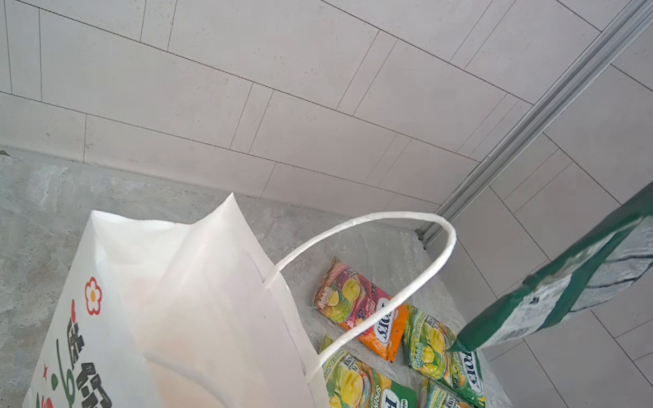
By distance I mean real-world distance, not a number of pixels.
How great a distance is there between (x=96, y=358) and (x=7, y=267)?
1.163 ft

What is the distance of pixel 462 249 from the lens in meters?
0.924

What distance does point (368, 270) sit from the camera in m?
0.749

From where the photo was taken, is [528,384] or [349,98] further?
[528,384]

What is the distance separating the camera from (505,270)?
83.0cm

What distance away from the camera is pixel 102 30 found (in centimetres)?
49.5

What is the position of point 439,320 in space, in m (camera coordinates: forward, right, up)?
(0.761, 0.224, -0.227)

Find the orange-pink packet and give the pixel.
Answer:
(361, 308)

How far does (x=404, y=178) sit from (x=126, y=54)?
23.53 inches

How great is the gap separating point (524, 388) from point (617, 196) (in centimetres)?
36.4

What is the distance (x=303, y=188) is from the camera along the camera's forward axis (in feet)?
2.584

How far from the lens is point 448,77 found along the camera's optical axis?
731 millimetres

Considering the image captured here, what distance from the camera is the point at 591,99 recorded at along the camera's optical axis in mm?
778

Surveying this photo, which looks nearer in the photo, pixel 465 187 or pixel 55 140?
pixel 55 140

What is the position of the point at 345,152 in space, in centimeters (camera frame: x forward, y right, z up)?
(76.5, 3.2, 9.1)

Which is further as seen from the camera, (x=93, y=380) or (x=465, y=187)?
(x=465, y=187)

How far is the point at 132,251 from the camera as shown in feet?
0.593

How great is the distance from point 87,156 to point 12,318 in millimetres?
322
